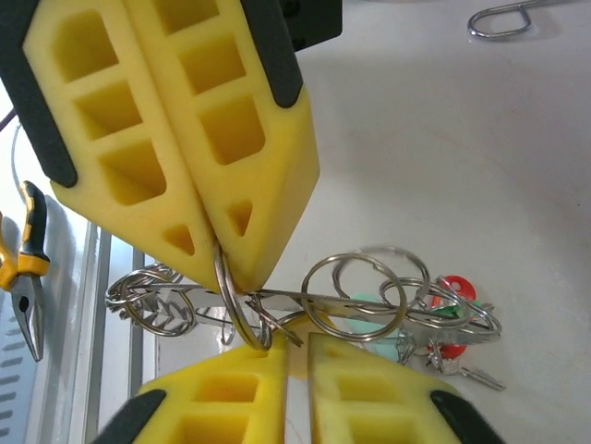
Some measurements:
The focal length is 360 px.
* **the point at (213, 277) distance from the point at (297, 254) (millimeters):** 177
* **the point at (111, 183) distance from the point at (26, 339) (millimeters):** 242
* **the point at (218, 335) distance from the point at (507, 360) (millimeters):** 167
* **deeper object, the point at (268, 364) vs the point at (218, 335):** point at (218, 335)
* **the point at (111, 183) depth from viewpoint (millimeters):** 68
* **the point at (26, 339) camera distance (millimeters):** 241
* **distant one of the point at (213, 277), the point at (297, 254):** point at (297, 254)
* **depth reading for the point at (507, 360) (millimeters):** 192
